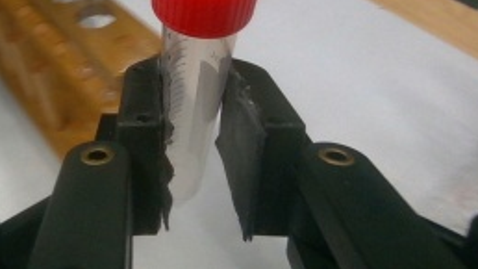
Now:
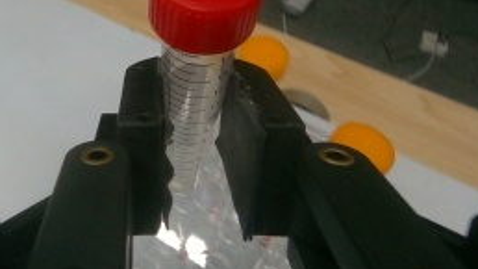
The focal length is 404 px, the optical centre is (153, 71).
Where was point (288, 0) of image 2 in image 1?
hidden
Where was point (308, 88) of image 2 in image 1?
out of view
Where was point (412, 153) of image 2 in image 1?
out of view
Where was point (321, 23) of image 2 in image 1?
out of view
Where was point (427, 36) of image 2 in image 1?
out of view
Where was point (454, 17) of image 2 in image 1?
out of view
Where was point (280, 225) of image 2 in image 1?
on the gripper
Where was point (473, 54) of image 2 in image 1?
out of view
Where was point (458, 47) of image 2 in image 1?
out of view
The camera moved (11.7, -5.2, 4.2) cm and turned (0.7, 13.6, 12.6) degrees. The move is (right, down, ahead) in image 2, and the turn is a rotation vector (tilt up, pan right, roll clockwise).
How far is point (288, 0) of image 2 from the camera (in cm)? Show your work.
Same point in image 1: hidden, so can't triangulate
Depth by eye: about 137.4 cm
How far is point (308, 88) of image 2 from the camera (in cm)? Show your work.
Same point in image 1: out of view, so can't triangulate
Depth by eye: about 34.2 cm
